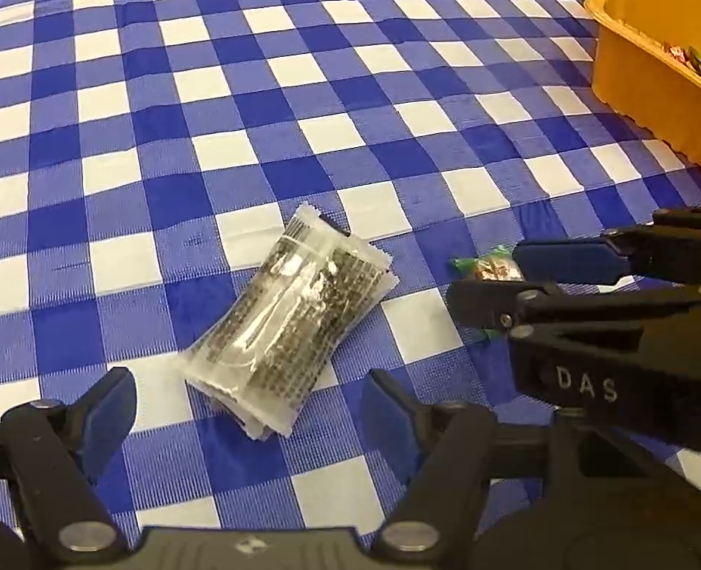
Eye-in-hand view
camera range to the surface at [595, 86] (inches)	13.0
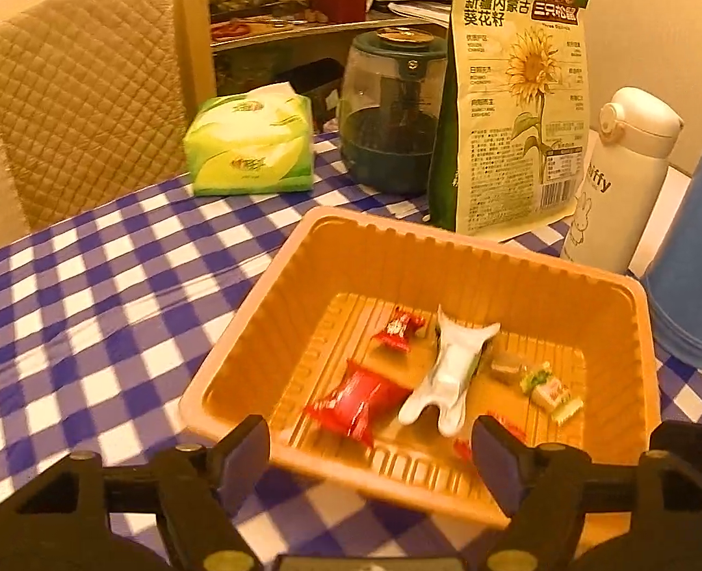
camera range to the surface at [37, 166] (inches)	33.9
